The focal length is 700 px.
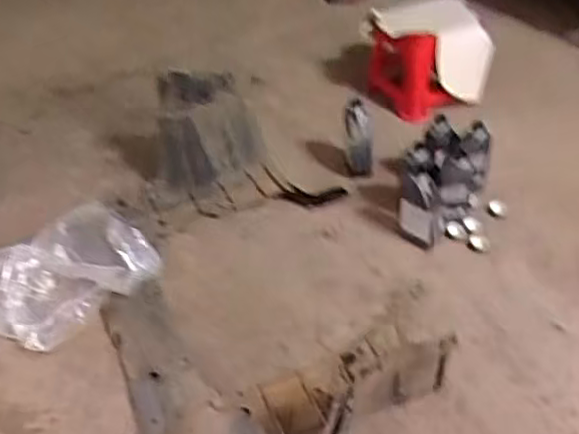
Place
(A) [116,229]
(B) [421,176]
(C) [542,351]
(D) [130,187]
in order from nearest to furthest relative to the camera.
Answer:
(C) [542,351] < (B) [421,176] < (A) [116,229] < (D) [130,187]

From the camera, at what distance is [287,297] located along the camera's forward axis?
70.67 inches

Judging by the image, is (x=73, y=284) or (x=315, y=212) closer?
(x=73, y=284)

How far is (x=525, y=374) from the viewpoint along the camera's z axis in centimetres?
155.3

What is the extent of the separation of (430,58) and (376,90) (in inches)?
11.25

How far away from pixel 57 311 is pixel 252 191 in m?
0.702

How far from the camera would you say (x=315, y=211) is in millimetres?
2050

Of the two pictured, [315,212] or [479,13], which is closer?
[315,212]

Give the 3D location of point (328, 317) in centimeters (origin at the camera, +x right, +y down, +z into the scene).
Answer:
(9.6, 24.8, 173.1)

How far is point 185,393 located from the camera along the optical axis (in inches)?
60.67

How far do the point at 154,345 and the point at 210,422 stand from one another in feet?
0.878

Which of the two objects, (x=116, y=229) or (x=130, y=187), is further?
(x=130, y=187)

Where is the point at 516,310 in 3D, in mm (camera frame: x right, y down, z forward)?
(561, 230, 1725)

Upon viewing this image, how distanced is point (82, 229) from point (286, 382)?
783 millimetres

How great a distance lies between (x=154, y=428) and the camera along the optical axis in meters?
1.479

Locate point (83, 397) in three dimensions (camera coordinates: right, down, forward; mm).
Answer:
(-462, 405, 1565)

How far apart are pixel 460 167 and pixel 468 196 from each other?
0.285 ft

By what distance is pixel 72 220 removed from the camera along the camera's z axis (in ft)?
6.567

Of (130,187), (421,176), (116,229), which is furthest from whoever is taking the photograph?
(130,187)

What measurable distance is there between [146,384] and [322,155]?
98.1 cm

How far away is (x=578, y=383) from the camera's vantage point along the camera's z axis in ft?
5.064

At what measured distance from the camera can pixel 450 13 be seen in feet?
7.407

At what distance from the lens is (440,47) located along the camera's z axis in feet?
7.027
